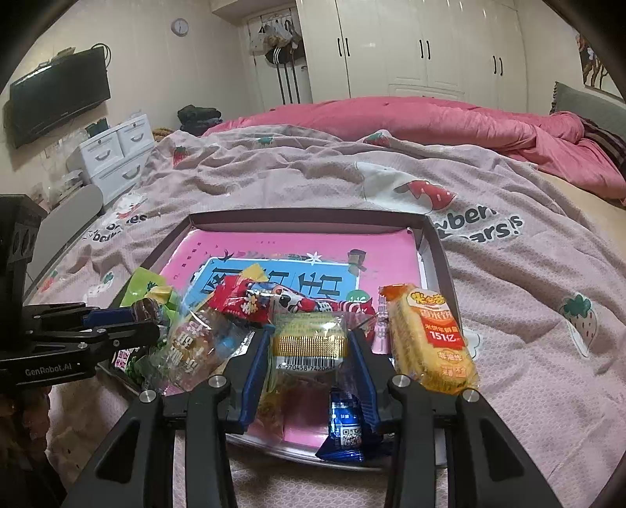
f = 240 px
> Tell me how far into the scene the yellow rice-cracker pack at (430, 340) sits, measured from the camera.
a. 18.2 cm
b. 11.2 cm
b
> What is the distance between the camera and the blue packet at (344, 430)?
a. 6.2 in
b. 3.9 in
b
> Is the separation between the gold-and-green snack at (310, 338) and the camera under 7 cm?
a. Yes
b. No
b
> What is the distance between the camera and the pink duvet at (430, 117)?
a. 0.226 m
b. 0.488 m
b
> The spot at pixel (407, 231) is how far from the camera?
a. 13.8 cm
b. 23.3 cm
b
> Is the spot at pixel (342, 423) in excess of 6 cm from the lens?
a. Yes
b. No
a
